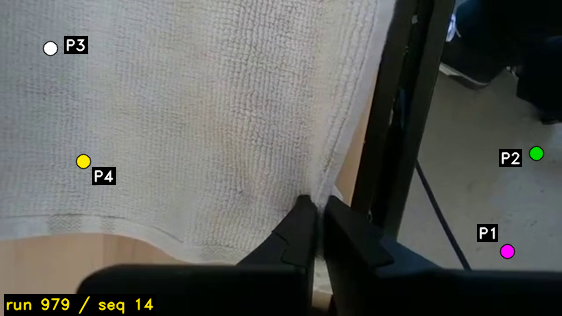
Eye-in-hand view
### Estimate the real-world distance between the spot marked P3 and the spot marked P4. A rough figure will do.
Approximately 0.04 m

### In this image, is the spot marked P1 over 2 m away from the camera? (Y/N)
N

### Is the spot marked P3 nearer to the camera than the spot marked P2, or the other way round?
The spot marked P3

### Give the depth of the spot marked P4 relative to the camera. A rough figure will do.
Approximately 0.11 m

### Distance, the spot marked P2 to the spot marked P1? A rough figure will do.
Approximately 0.28 m

